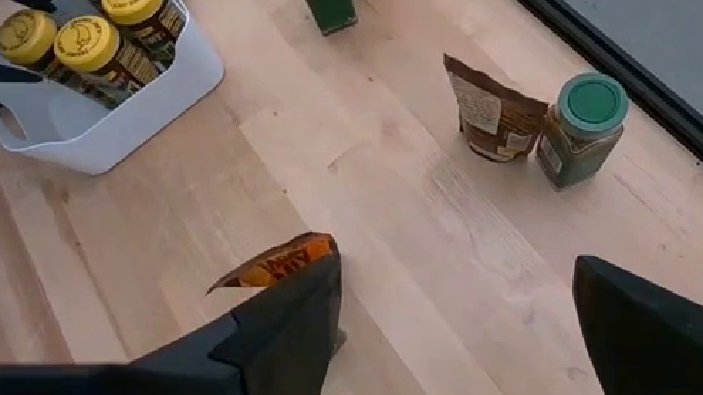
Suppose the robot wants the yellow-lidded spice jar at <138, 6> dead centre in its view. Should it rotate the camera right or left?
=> left
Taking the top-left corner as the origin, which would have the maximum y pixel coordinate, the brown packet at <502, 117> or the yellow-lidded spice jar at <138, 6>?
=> the brown packet
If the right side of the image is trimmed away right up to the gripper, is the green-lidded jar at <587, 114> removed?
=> yes
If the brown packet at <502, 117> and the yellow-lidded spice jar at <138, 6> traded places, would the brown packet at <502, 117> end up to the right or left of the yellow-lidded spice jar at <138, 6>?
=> left
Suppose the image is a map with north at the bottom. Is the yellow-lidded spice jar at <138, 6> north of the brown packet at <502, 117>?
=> no
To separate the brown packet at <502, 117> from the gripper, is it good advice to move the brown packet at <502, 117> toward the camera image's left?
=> no
